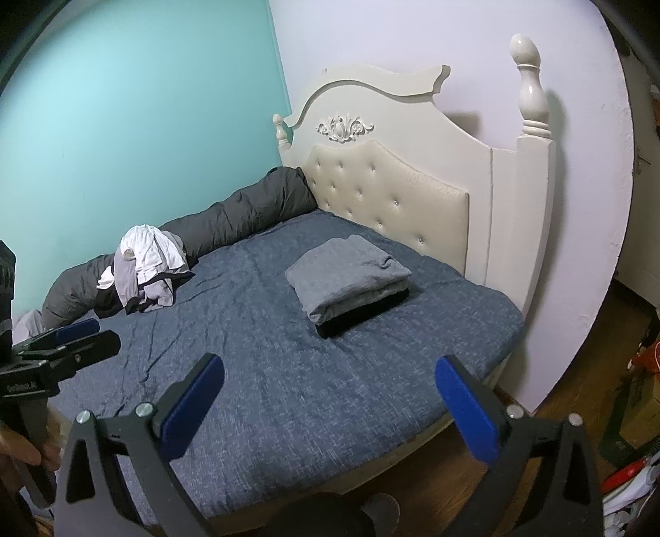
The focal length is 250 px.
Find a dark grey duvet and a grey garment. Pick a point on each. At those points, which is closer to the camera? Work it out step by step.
Dark grey duvet: at (303, 409), depth: about 38.6 cm
Grey garment: at (342, 274), depth: about 53.1 cm
Compare the depths: 38.6 < 53.1
Closer: dark grey duvet
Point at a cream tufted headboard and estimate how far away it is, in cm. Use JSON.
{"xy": [383, 161], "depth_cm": 68.1}
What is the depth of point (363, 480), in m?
0.399
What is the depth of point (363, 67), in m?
0.531
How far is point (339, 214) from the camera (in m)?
1.083
